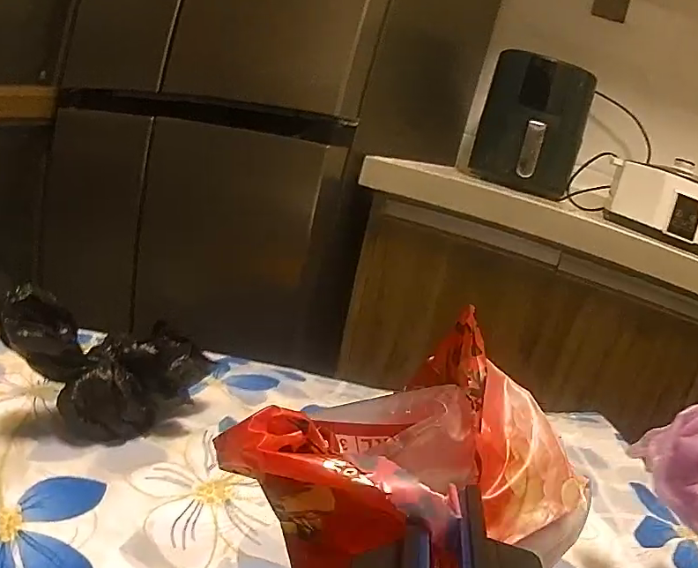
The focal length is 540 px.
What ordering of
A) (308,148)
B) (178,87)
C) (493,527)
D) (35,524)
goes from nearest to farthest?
(493,527) < (35,524) < (308,148) < (178,87)

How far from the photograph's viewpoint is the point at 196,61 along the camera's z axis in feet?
2.767

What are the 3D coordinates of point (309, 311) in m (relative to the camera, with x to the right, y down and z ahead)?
(-0.063, 0.043, 0.875)

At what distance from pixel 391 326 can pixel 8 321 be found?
730 millimetres

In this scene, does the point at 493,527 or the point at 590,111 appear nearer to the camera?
the point at 493,527

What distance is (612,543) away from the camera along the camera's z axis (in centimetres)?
29.1

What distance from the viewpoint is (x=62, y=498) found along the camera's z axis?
0.758ft

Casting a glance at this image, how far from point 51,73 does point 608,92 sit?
4.331ft

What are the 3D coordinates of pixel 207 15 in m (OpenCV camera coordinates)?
(-0.251, -0.455, 0.821)

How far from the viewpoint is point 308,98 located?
2.533 feet

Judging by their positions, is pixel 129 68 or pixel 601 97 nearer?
pixel 129 68

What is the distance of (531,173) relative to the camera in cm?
103.3

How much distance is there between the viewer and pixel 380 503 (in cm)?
10.8

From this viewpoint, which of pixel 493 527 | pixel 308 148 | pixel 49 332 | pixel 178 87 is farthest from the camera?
pixel 178 87

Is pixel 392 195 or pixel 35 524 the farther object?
pixel 392 195

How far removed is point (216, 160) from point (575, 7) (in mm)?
978

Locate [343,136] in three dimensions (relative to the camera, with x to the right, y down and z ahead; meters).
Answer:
(-0.014, -0.222, 0.801)

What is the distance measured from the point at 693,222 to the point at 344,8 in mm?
724

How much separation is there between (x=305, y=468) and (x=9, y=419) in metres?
0.262

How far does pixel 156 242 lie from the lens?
3.073 feet

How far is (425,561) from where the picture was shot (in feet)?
0.285

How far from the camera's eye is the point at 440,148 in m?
1.211

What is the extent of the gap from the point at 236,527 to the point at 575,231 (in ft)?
2.209
